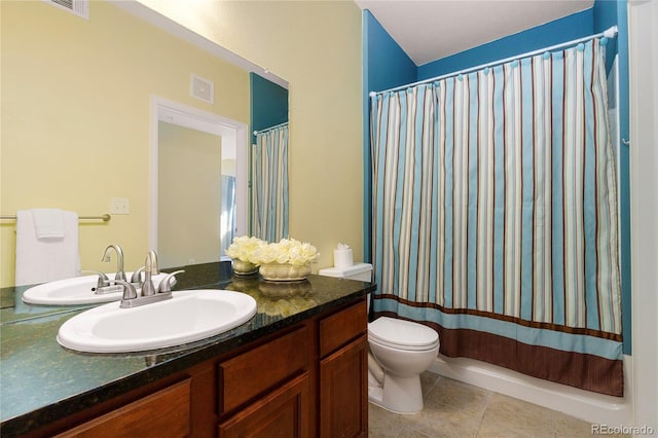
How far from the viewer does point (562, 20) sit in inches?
92.6

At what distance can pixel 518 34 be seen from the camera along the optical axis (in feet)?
8.33

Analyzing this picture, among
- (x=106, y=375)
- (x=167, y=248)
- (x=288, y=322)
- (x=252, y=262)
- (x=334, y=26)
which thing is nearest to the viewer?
(x=106, y=375)

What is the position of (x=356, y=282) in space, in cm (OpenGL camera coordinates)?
(12, -28, -133)

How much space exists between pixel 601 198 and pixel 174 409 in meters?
2.04

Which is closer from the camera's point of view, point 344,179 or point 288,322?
point 288,322

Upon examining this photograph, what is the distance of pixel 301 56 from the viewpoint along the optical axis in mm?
1776

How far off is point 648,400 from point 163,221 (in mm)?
2314

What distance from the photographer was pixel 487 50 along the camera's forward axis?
2.68 meters

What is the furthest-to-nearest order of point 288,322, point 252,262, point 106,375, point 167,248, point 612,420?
point 612,420
point 252,262
point 167,248
point 288,322
point 106,375

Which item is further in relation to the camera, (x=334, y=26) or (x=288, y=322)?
(x=334, y=26)

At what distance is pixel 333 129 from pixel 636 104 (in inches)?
61.1

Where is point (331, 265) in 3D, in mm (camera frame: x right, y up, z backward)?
(17, -306, -2002)

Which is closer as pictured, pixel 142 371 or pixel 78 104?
pixel 142 371

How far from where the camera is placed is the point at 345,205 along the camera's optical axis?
2156 millimetres

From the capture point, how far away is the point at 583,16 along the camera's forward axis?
2.27m

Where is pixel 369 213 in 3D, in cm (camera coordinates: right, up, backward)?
(32, 4, -238)

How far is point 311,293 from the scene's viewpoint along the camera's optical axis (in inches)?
45.1

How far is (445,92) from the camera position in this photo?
2041 mm

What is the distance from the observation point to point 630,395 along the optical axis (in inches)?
60.2

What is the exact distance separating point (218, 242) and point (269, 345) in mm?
601

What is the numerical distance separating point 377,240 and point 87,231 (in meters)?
1.75

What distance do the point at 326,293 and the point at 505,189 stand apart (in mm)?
1353
